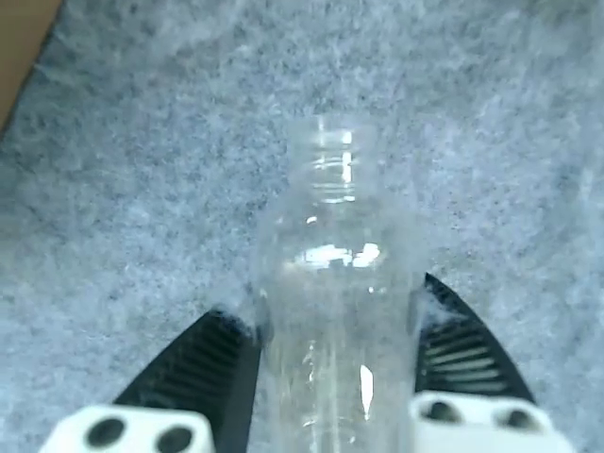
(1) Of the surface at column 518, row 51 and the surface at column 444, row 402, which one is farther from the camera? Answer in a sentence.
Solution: Between the surface at column 444, row 402 and the surface at column 518, row 51, the object deeper in the scene is the surface at column 518, row 51.
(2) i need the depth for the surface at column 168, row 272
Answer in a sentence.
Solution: From where the picture was taken, the surface at column 168, row 272 is about 0.137 m away.
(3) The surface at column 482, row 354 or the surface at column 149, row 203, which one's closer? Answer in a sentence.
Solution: Of the surface at column 149, row 203 and the surface at column 482, row 354, the one in front from the camera's view is the surface at column 482, row 354.
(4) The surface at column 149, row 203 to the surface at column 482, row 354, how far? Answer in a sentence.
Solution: The Euclidean distance from the surface at column 149, row 203 to the surface at column 482, row 354 measures 0.098 m.
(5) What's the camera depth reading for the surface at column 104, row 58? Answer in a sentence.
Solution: By my estimate, the surface at column 104, row 58 is 0.111 m from the camera.
